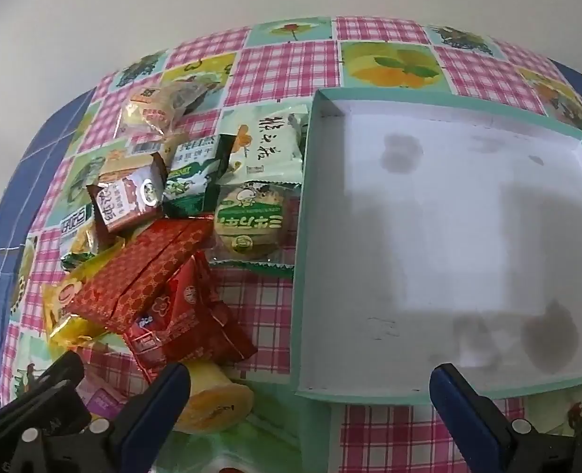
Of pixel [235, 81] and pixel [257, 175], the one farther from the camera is pixel [235, 81].
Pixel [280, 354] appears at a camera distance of 16.4 cm.
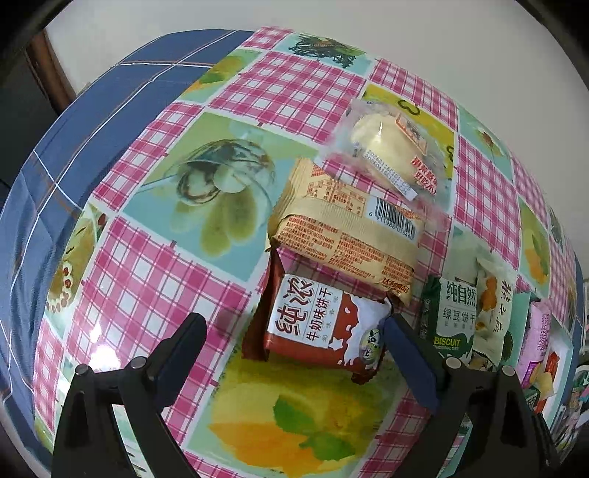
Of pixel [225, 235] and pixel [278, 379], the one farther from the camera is pixel [225, 235].
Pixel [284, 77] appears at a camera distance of 18.3 cm.
